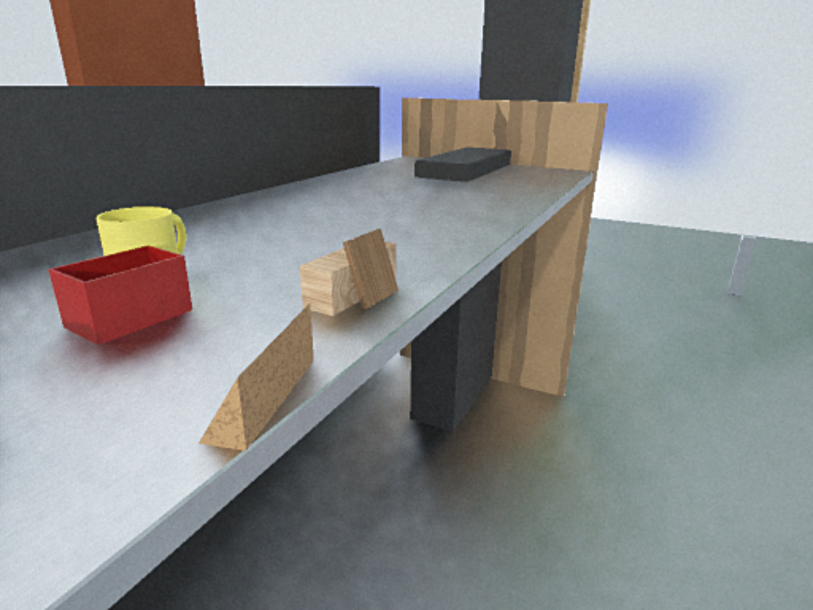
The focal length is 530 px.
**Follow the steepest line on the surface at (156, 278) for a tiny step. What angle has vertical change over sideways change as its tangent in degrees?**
90°

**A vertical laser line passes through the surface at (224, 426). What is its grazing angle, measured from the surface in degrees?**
0°

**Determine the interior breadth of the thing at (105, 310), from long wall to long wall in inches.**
2.4 inches

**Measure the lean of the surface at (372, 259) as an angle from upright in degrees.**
19°

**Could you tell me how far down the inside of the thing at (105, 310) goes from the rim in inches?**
2.4 inches

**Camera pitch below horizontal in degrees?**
23°

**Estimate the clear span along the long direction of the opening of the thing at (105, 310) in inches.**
3.9 inches

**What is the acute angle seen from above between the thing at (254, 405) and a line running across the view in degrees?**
79°

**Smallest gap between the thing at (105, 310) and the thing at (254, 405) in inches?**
6.1 inches

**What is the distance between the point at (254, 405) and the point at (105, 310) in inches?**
9.2 inches

